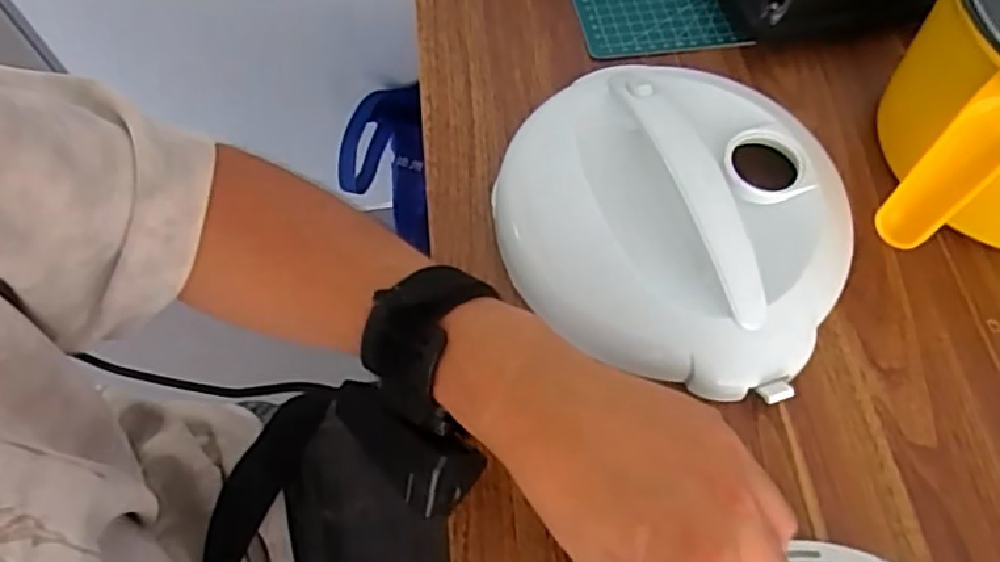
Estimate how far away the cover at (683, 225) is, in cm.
42.2
